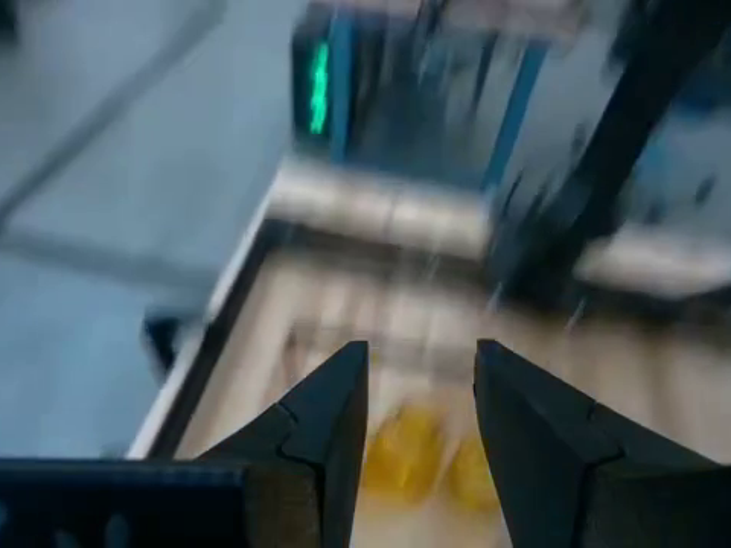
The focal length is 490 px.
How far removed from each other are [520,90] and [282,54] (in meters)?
1.784

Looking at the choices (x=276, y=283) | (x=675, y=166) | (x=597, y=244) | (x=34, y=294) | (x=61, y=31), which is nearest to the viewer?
(x=597, y=244)

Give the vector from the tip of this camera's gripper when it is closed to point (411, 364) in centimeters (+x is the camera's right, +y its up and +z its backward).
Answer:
(4.0, -8.4, -45.6)

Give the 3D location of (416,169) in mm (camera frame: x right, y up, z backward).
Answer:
(202, 410, -1939)

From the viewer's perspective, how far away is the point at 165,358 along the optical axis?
0.597 m

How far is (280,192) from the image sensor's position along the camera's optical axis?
0.720 m

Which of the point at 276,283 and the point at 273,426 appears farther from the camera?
the point at 276,283

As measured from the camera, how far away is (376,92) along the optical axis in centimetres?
227.3

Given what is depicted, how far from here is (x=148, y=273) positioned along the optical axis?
1.724 m

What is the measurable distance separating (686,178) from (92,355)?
97.30 inches

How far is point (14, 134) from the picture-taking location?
2173mm

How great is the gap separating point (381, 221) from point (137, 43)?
2.725 metres

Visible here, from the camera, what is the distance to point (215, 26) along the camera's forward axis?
2986 mm

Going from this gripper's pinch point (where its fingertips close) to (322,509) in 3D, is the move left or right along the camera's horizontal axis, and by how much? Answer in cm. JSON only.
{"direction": "left", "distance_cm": 1.9}

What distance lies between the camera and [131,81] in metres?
2.534

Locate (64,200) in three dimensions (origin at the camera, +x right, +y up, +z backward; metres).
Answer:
(-1.163, 0.286, -1.938)

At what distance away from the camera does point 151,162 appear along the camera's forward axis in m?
2.124

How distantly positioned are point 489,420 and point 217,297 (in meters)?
0.524

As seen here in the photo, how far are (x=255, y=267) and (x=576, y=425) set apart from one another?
0.594 meters

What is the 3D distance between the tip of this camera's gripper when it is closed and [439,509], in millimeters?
367

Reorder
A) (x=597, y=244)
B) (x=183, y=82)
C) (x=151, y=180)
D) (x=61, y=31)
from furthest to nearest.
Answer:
(x=61, y=31), (x=183, y=82), (x=151, y=180), (x=597, y=244)

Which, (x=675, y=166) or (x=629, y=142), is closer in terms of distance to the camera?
(x=629, y=142)

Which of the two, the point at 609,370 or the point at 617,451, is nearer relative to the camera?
the point at 617,451

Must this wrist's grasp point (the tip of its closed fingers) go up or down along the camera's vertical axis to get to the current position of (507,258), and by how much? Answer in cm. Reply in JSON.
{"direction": "up", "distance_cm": 4.1}

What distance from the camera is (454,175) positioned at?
1.930m

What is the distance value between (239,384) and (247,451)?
1.632 feet

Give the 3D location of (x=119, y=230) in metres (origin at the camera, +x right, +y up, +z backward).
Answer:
(-0.908, 0.160, -1.847)
